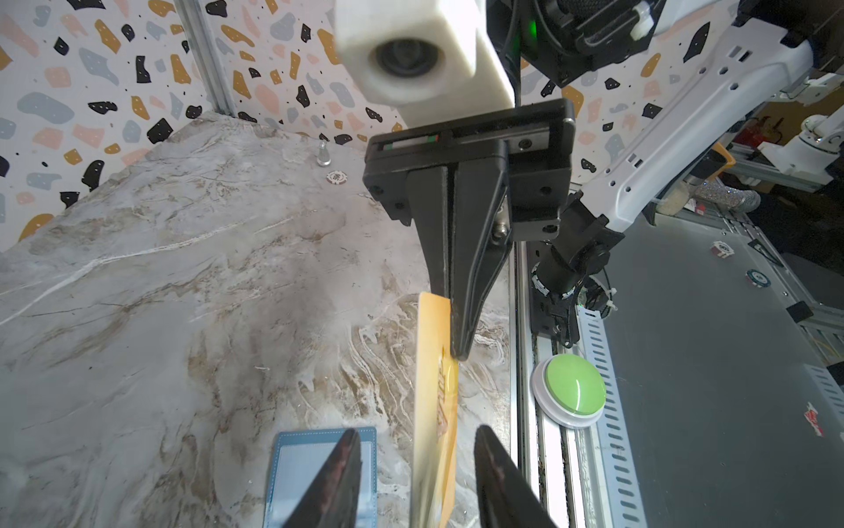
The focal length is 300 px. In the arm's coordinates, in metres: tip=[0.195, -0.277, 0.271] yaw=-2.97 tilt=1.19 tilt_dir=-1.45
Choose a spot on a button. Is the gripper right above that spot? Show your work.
Button: pixel (570, 388)
Going straight down, the gripper lands at: (416, 443)
Error right in the picture ~ 0.219 m
Error up in the picture ~ 0.116 m
Picture right, in the arm's axes = (cos(yaw), sin(yaw)) = (cos(-2.97), sin(-2.97)) = (-0.985, -0.171)
Picture up, in the arm's axes = (-sin(yaw), cos(yaw)) = (0.171, -0.985)
Move = error right * picture right + error up * picture up = 0.219 * (-0.985, -0.171) + 0.116 * (0.171, -0.985) = (-0.196, -0.152) m
Goal = tip + move = (0.195, -0.277) + (-0.196, -0.152) = (-0.001, -0.429) m
Length of the move = sqrt((-0.196)**2 + (-0.152)**2) = 0.248 m
Lined up (within 0.02 m)? 0.248 >= 0.02, so no
